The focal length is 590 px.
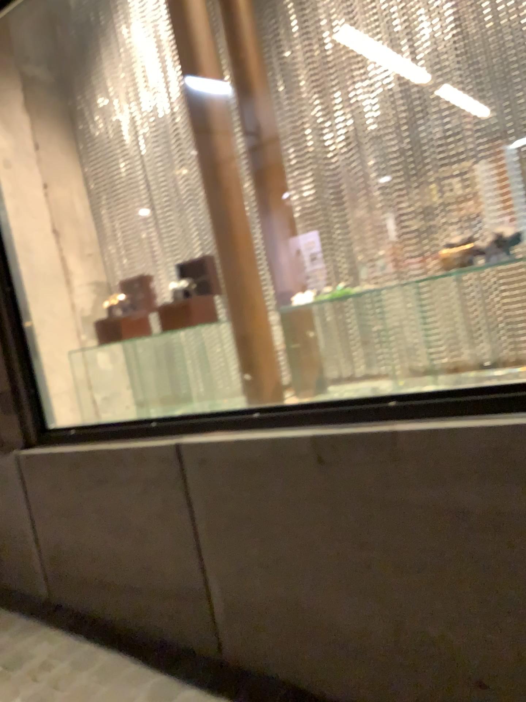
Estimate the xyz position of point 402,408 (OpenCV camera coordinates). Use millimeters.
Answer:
(336, 155, 1409)

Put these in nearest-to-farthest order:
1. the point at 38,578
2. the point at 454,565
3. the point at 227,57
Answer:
the point at 454,565 → the point at 227,57 → the point at 38,578

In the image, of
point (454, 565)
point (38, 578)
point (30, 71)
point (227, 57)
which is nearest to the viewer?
point (454, 565)

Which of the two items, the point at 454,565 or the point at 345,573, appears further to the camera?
the point at 345,573

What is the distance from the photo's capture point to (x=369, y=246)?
2000 mm

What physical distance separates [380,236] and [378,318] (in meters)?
0.27

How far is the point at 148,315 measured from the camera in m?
2.31

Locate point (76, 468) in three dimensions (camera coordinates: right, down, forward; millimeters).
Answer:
(-632, 429, 2021)

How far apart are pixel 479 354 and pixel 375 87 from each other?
0.91 metres

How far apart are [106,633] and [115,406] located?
96 centimetres

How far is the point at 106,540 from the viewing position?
6.56 feet

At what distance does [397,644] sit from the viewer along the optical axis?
1449 millimetres

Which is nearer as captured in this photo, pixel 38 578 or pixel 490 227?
pixel 490 227

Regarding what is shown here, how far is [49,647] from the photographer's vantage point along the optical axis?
6.24ft

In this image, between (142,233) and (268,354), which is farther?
(142,233)

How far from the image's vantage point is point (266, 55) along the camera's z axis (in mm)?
2031

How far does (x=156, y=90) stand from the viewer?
92.6 inches

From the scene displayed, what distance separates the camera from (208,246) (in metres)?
2.32

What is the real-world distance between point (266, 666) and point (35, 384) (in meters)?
1.27

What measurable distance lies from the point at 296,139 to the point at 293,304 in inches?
23.5

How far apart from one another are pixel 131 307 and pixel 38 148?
0.78 metres

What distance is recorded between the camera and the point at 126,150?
2.50 metres

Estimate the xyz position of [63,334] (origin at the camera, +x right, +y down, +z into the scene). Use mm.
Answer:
(-796, -35, 2367)
